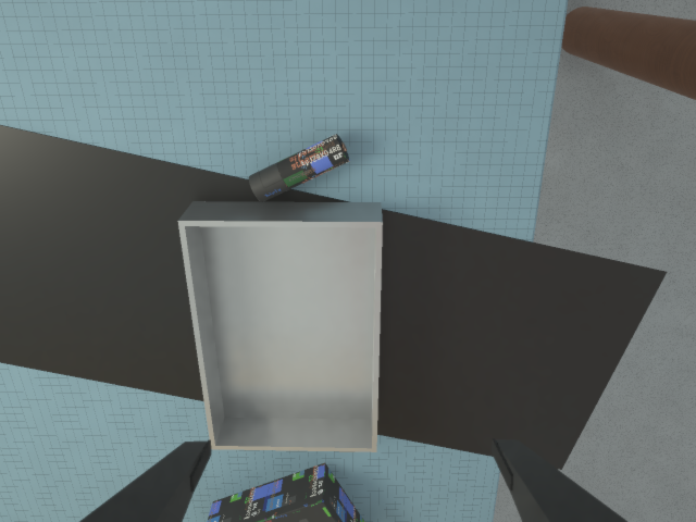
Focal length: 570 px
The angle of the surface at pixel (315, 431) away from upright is 0 degrees.
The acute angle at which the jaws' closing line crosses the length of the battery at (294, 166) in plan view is 26 degrees.
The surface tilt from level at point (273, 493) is 90 degrees.
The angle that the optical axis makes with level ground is 64 degrees.
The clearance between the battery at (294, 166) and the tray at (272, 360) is 0.4 cm.
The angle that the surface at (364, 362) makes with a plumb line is 90 degrees.
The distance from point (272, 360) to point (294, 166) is 17.8 cm.
